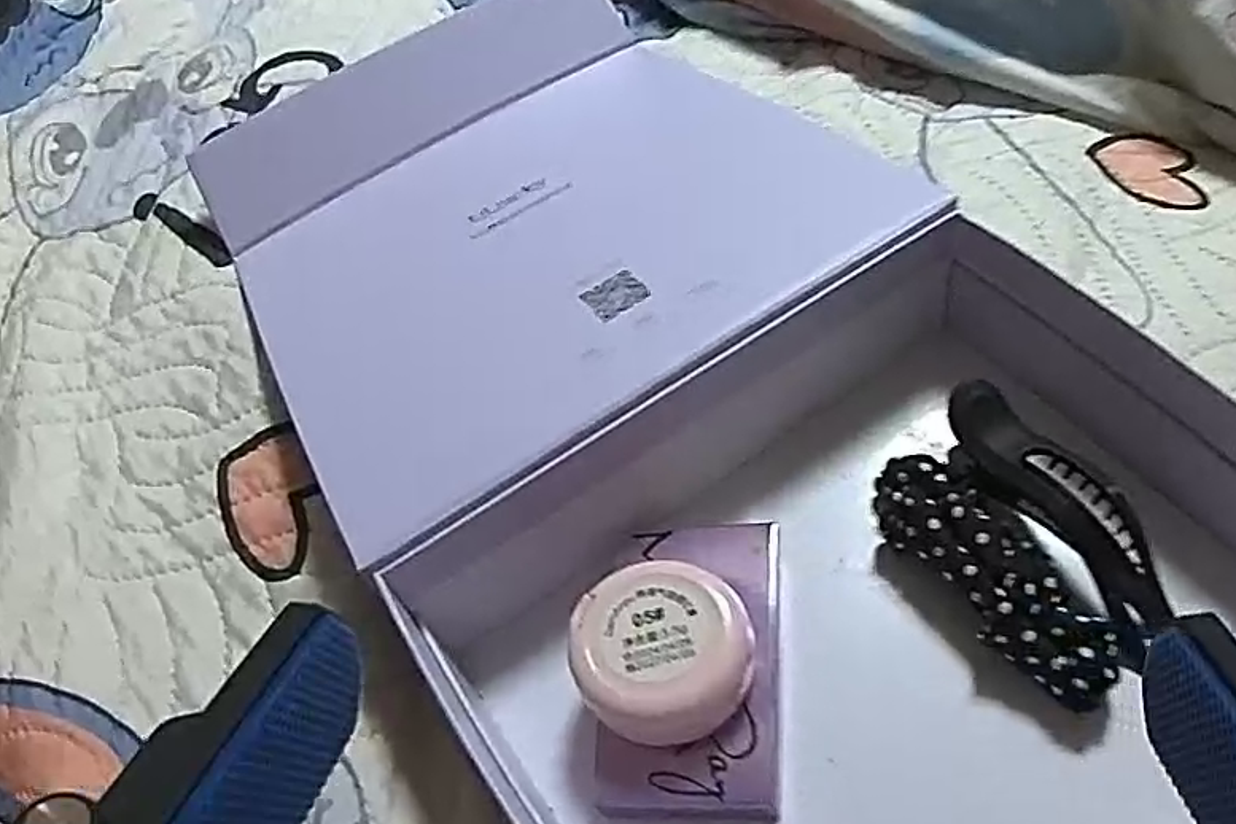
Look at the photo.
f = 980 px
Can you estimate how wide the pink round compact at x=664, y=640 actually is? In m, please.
Looks like 0.048 m.

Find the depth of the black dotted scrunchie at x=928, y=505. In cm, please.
Estimated at 28.2 cm.

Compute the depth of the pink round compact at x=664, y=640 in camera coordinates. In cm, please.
Close to 24.7 cm.

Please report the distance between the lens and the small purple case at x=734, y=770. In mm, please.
I'd estimate 241 mm.

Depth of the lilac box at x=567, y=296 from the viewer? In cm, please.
Roughly 31.9 cm from the viewpoint.

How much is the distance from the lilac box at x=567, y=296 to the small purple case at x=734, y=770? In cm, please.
About 16.0 cm, straight-line.

